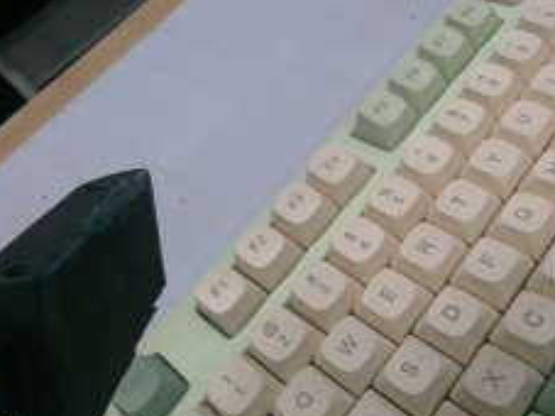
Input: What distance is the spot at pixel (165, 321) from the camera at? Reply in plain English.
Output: The camera depth at the spot at pixel (165, 321) is 18.3 centimetres.
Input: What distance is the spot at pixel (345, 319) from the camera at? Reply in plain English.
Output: The camera depth at the spot at pixel (345, 319) is 15.1 centimetres.
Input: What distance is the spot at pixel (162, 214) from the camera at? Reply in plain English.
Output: The camera depth at the spot at pixel (162, 214) is 27.0 centimetres.
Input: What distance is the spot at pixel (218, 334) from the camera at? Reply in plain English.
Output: The camera depth at the spot at pixel (218, 334) is 17.2 centimetres.
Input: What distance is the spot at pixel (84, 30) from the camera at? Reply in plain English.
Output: The camera depth at the spot at pixel (84, 30) is 162.8 centimetres.
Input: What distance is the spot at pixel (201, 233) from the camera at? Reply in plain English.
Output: The camera depth at the spot at pixel (201, 233) is 25.0 centimetres.
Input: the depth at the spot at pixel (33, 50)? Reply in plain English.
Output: The spot at pixel (33, 50) appears at a camera distance of 155.7 centimetres.
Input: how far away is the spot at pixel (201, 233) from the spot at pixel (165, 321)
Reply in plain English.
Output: From the spot at pixel (165, 321) to the spot at pixel (201, 233) it is 7.2 centimetres.
